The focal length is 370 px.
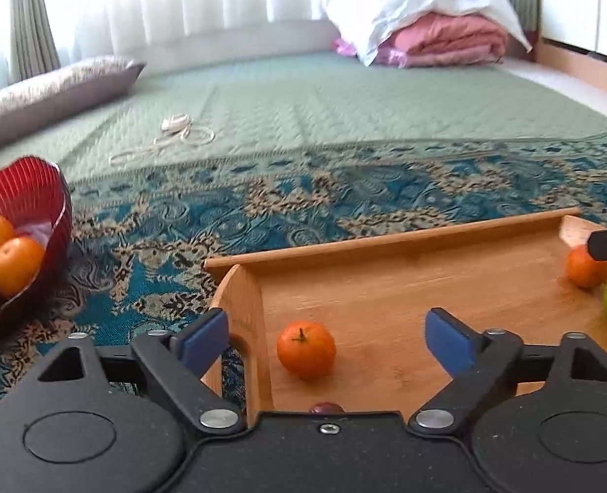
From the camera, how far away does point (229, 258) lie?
29.3cm

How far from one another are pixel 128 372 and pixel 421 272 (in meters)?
0.24

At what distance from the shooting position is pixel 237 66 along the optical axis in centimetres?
125.5

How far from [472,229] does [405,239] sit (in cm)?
6.6

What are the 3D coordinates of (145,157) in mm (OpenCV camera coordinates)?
(-268, -145, 565)

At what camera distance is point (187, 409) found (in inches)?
2.59

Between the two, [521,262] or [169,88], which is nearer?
[521,262]

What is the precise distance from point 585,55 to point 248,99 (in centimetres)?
133.0

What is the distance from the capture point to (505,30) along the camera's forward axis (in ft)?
3.42

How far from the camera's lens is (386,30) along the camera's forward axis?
1.06 metres

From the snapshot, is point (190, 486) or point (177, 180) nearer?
point (190, 486)

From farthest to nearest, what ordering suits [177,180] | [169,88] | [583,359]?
[169,88], [177,180], [583,359]

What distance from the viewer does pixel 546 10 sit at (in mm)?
1098

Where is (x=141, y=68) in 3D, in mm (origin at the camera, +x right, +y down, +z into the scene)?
(-549, -576, 1029)

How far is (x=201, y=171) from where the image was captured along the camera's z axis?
0.49 metres

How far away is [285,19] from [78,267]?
1.36 metres

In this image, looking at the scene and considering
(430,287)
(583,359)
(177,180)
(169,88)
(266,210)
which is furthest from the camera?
(169,88)

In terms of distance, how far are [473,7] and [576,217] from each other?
1128 mm

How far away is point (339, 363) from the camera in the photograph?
0.23 m

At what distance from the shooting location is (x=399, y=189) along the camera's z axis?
414 mm

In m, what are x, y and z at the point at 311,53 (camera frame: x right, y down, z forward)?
(0.022, -0.794, 1.371)

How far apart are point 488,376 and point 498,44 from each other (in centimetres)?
144.9

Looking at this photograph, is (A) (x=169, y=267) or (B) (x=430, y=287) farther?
(A) (x=169, y=267)
